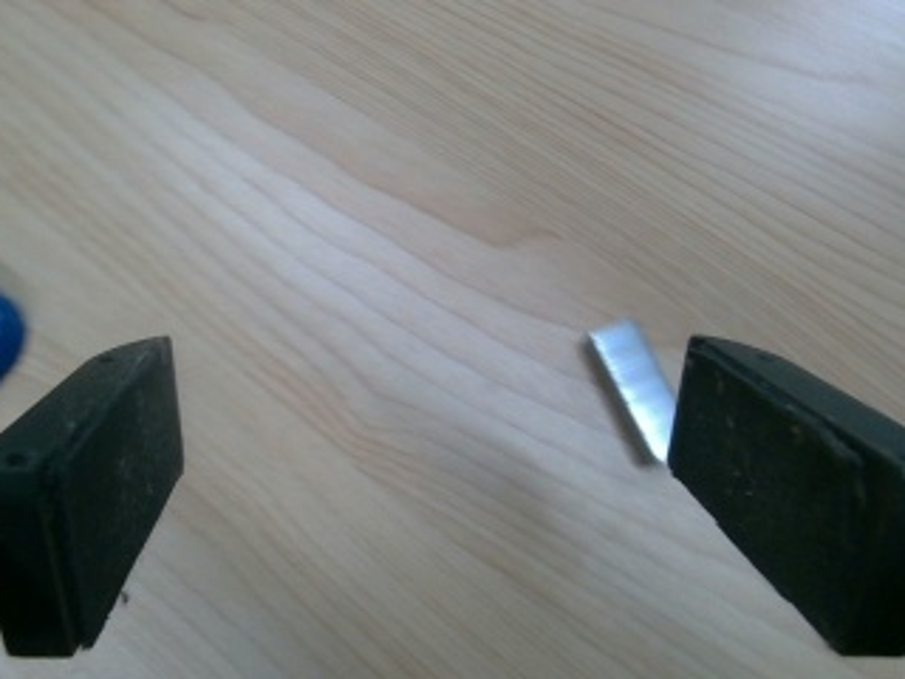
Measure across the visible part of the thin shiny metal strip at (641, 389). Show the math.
Actual span ≈ 1.3 cm
Edges: (621, 400), (666, 377)
Apparent span = √((666 - 621)² + (400 - 377)²) = 51 px
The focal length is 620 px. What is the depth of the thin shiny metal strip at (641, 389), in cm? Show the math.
Distance = focal length × actual span / apparent span = 620 × 1.3 / 51 = 15.8 cm
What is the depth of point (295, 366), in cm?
16.8
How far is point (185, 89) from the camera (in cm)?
19.7
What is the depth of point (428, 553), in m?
0.15
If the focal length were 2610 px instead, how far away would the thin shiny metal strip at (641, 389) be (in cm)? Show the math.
Distance = focal length × actual span / apparent span = 2610 × 1.3 / 51 = 66.5 cm
